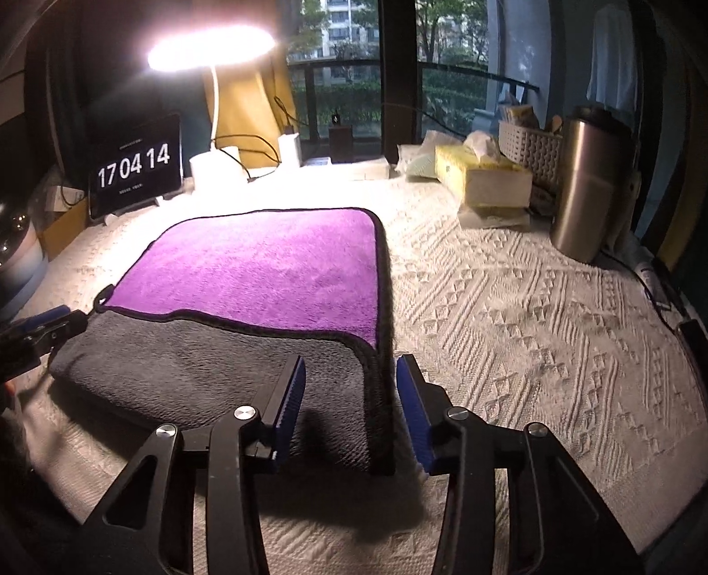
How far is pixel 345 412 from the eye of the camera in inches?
4.74

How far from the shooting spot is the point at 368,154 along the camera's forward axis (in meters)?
0.462

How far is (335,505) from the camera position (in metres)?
0.100

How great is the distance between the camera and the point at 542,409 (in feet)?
0.415

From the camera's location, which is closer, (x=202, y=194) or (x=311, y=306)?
(x=311, y=306)

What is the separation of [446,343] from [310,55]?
95.38 inches

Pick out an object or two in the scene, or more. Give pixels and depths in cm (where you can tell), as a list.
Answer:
- lamp [211, 53]
- towel [265, 269]: 23.8 cm
- tabletop [555, 318]: 17.9 cm

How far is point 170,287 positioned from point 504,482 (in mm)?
302

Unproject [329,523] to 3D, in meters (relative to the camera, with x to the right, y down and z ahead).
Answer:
(-0.011, 0.110, 0.093)

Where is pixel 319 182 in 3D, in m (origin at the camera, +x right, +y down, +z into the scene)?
(-0.055, -0.171, 0.423)

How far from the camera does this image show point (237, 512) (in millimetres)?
39

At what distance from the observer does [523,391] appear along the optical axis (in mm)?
138

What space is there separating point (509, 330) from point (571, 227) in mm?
165

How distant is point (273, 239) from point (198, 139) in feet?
1.267

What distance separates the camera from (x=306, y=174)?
422mm

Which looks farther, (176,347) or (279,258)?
(279,258)

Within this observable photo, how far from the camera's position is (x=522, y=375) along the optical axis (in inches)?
5.76

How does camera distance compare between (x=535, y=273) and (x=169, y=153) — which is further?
(x=169, y=153)
